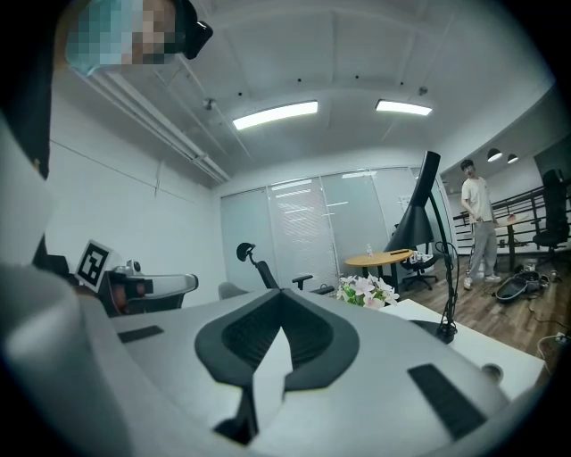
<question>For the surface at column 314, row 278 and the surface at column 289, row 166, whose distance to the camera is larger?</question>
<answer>the surface at column 289, row 166</answer>
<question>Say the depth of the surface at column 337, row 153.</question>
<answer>2.53 metres</answer>
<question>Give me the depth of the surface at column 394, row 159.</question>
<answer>2.32 metres</answer>
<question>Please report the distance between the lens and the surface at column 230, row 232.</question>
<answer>2.63 metres</answer>
